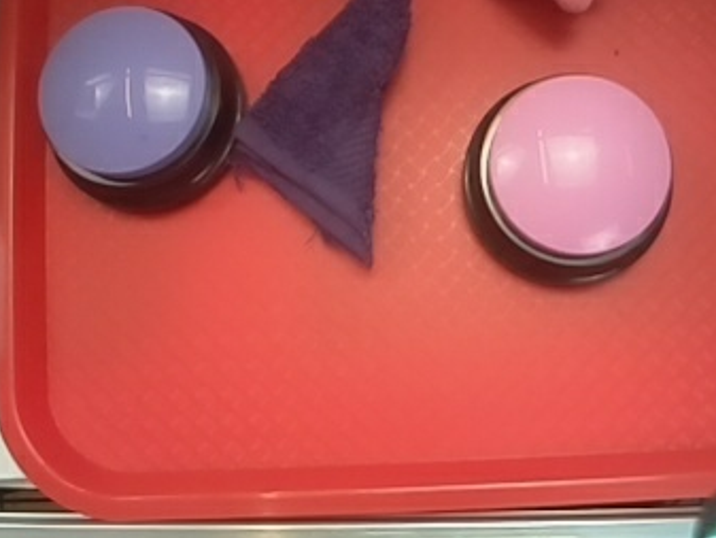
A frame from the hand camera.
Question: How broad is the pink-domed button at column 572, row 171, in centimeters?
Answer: 7.6 centimeters.

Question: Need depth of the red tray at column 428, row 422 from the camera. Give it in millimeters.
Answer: 298 millimeters.

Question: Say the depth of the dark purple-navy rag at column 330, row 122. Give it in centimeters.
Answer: 29.1 centimeters.

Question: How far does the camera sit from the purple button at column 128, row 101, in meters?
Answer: 0.279 meters.

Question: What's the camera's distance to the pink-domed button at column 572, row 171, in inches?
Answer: 10.8 inches.

